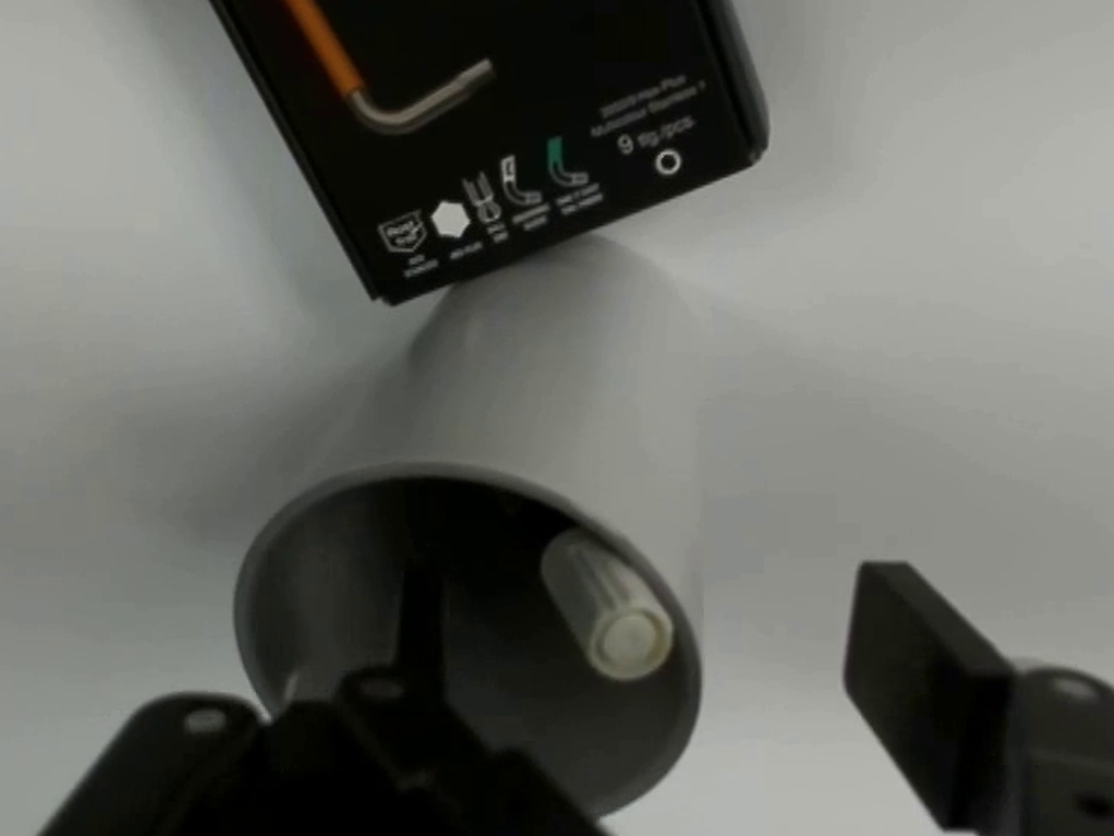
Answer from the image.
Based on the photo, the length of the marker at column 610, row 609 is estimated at 2.7 cm.
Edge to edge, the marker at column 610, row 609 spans 1.3 cm.
